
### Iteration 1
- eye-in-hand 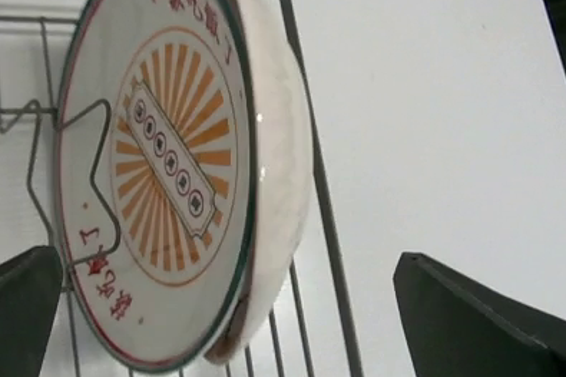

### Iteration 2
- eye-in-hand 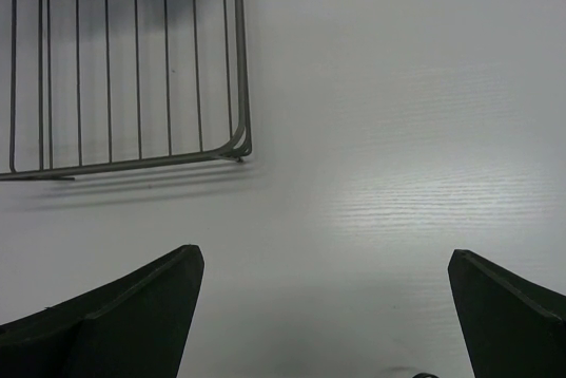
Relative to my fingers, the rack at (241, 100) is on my left.
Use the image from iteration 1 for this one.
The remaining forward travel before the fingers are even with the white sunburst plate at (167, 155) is 10.6 centimetres.
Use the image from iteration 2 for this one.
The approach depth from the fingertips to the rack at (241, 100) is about 23.1 centimetres.
